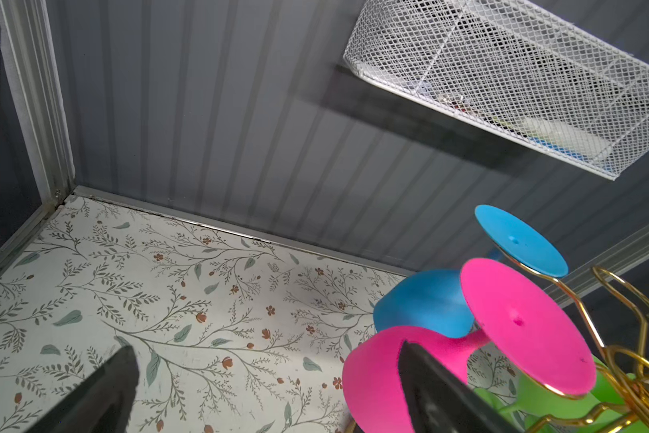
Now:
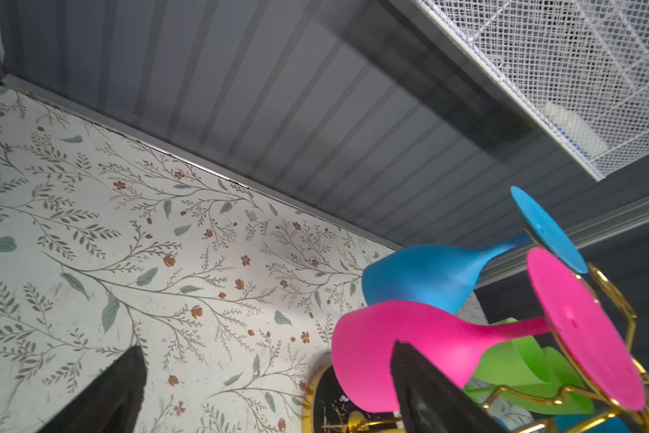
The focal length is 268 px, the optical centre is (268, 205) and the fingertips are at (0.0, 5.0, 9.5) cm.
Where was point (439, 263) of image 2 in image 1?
[436, 287]
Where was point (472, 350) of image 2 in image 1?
[452, 362]
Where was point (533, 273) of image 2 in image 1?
[465, 277]
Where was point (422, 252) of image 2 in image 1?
[419, 280]
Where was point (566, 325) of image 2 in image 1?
[501, 322]
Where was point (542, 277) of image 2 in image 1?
[476, 281]
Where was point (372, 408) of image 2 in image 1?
out of view
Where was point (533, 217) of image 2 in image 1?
[504, 229]
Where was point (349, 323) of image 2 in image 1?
[356, 355]
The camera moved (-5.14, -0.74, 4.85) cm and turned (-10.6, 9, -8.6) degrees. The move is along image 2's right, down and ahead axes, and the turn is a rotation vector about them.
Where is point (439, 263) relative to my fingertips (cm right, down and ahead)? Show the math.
Match in image 1: (436, 287)
Lens distortion: small
Without the rotation = (436, 287) rotated by (10.6, -9, 8.6) degrees = (368, 249)
Parallax in x = 368 - 439 = -71 px
Pixels from centre = 368 - 268 = 100 px
Depth = (focal length * move right - pixels from centre * move ahead) / parallax = (268 * (-5.14) - 100 * 4.85) / (-71) = (-1377.52 - 485) / (-71) = -1862.52 / (-71) = 26.2 cm
Right of the camera ≈ 16.7 cm
Down from the camera ≈ 5.3 cm
Offset = (right, down, depth) - fingertips = (16.7, 5.3, 26.2) - (0.0, 5.0, 9.5) = (16.7, 0.3, 16.7) cm
Between the fingers? no
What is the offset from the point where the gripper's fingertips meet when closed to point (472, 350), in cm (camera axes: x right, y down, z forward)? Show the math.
Match in image 1: (452, 362)
Lens distortion: small
Without the rotation = (452, 362) rotated by (10.6, -9, 8.6) degrees = (366, 310)
Parallax in x = 366 - 472 = -106 px
Pixels from centre = 366 - 268 = 98 px
Depth = (focal length * move right - pixels from centre * move ahead) / parallax = (268 * (-5.14) - 98 * 4.85) / (-106) = (-1377.52 - 475.3) / (-106) = -1852.82 / (-106) = 17.5 cm
Right of the camera ≈ 13.3 cm
Down from the camera ≈ 8.9 cm
Offset = (right, down, depth) - fingertips = (13.3, 8.9, 17.5) - (0.0, 5.0, 9.5) = (13.3, 3.9, 8.0) cm
Between the fingers? no
